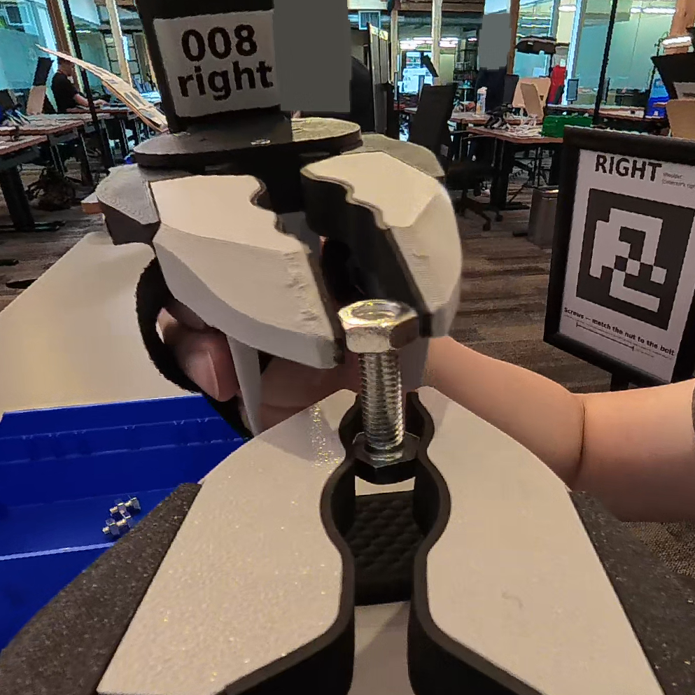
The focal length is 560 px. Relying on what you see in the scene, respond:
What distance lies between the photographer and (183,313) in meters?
0.189

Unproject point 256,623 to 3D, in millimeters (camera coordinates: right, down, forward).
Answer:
(-11, 35, 68)

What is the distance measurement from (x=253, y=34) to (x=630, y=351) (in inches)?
27.80

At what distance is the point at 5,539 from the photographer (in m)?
0.529

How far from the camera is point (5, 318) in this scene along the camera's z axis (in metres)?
1.200

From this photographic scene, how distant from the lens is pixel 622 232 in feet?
2.389

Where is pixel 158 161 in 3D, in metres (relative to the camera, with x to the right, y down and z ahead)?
(-0.053, -0.051, 0.178)

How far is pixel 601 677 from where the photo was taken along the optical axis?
59mm

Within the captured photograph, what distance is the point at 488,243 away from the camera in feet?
14.622

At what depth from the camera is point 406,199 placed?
0.430 ft

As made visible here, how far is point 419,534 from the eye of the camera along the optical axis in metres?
0.483
